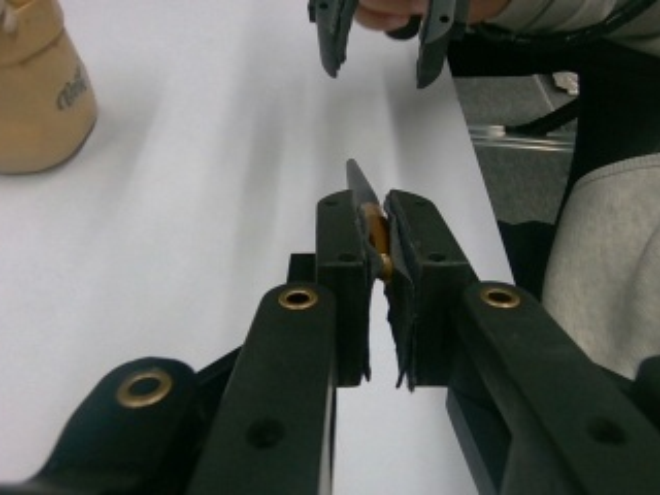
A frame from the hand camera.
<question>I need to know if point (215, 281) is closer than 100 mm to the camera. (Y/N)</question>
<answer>N</answer>
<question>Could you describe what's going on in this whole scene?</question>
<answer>A black gripper reaches over a white tabletop, pinching a small object with a dark pointed tip and a brownish-gold part. A tan container stands at the upper left, and another gripper with a person's hand beside it is at the top. To the right of the table, grey fabric and a dark floor are visible.</answer>
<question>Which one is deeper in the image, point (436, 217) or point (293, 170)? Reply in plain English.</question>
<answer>Point (293, 170) is the more distant one.</answer>
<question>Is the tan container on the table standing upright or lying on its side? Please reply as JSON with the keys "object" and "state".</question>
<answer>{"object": "tan container", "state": "upright"}</answer>
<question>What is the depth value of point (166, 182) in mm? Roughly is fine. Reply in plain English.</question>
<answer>Close to 255 mm.</answer>
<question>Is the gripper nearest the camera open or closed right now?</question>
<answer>It is nearly closed, with its jaws pinched around a small object.</answer>
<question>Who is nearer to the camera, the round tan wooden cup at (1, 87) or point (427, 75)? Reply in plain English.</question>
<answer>I'd say point (427, 75).</answer>
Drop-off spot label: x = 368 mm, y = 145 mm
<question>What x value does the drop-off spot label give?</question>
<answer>368 mm</answer>
